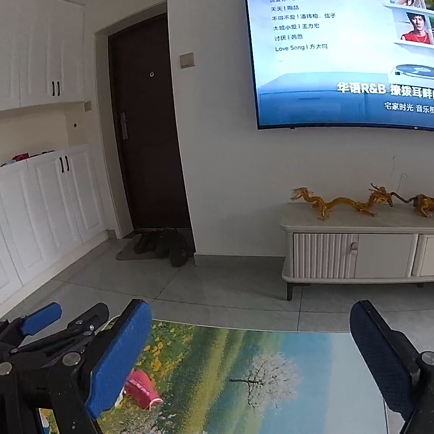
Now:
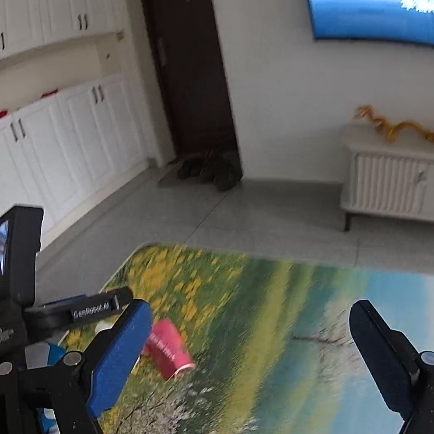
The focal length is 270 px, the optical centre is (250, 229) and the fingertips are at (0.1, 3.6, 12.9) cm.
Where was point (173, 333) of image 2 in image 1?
[146, 379]
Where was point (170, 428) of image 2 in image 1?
out of view
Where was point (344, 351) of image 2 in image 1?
[266, 387]
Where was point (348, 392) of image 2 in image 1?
[268, 413]
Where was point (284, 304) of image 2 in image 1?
[224, 358]
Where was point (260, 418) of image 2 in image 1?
[210, 431]
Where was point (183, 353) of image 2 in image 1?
[154, 391]
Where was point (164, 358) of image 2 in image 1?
[141, 394]
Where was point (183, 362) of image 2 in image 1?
[155, 397]
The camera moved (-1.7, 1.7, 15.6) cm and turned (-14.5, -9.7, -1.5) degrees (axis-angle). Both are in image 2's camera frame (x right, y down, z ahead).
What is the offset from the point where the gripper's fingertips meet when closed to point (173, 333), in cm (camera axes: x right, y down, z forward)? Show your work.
Same point in image 1: (146, 379)
Lens distortion: too large to triangulate
Depth ≈ 29.2 cm
Right of the camera ≈ -9.1 cm
Down from the camera ≈ 12.2 cm
From the fingertips = (right, down, depth) - fingertips = (-9.1, 12.2, 29.2) - (0.1, 3.6, 12.9) = (-9.2, 8.6, 16.3) cm
Between the fingers? no
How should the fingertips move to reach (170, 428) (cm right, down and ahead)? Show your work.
Same point in image 1: out of view, so can't triangulate
Depth ≈ 21.4 cm
Right of the camera ≈ -8.3 cm
Down from the camera ≈ 20.6 cm
From the fingertips = (right, down, depth) - fingertips = (-8.3, 20.6, 21.4) - (0.1, 3.6, 12.9) = (-8.4, 17.0, 8.5) cm
Between the fingers? no
